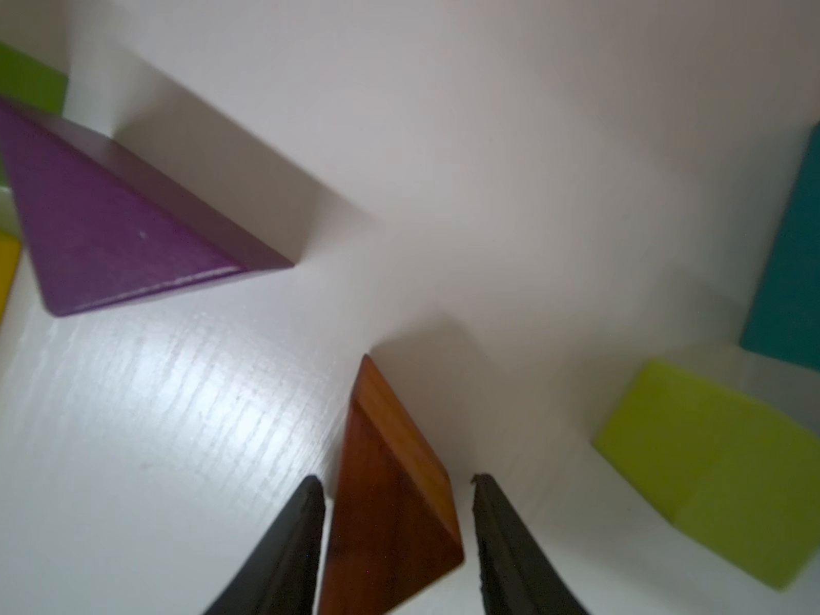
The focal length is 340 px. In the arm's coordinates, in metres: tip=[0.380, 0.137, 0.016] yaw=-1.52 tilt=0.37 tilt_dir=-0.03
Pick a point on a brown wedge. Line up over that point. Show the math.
Brown wedge: at (389, 506)
Spot straight below the gripper: (395, 497)
Error right in the image ~ -0.002 m
Error up in the image ~ 0.011 m, ignoring height (the point only appears below the landing spot because of the viewpoint)
Image right, in the arm's axes = (cos(yaw), sin(yaw)) = (cos(-1.52), sin(-1.52)) = (0.051, -0.999)
Image up, in the arm's axes = (-sin(yaw), cos(yaw)) = (0.999, 0.051)
Move = error right * image right + error up * image up = -0.002 * (0.051, -0.999) + 0.011 * (0.999, 0.051) = (0.011, 0.003) m
Target = tip + move = (0.380, 0.137) + (0.011, 0.003) = (0.391, 0.140) m
Length of the move = sqrt(0.011**2 + 0.003**2) = 0.011 m
Lined up before moving (within 0.02 m)? 0.011 < 0.02, so yes
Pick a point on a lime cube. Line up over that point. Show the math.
Lime cube: at (729, 478)
Spot straight below the gripper: (395, 497)
Error right in the image ~ 0.072 m
Error up in the image ~ 0.016 m
Image right, in the arm's axes = (cos(yaw), sin(yaw)) = (cos(-1.52), sin(-1.52)) = (0.051, -0.999)
Image up, in the arm's axes = (-sin(yaw), cos(yaw)) = (0.999, 0.051)
Move = error right * image right + error up * image up = 0.072 * (0.051, -0.999) + 0.016 * (0.999, 0.051) = (0.020, -0.071) m
Target = tip + move = (0.380, 0.137) + (0.020, -0.071) = (0.400, 0.066) m
Length of the move = sqrt(0.020**2 + (-0.071)**2) = 0.074 m
Lined up before moving (within 0.02 m)? 0.074 >= 0.02, so no
